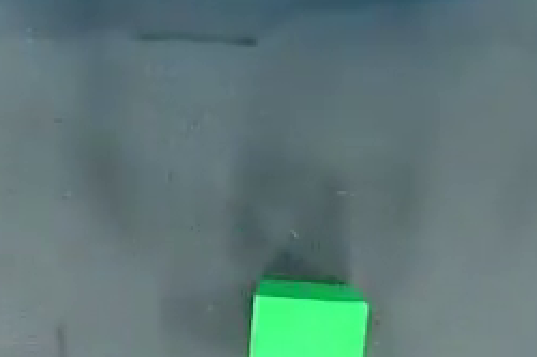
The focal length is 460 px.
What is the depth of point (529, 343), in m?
0.14
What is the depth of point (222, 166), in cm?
13.5
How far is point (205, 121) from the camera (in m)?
0.14
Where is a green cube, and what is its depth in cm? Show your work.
Position in the image: (308, 351)
Endpoints: (252, 341), (363, 350)
Span in pixels = sqrt((363 - 252)^2 + (350 - 341)^2) = 111 px
Actual span: about 2.8 cm
Distance from the camera = focal length * actual span / span in pixels = 460 * 2.8 / 111 = 11.6 cm
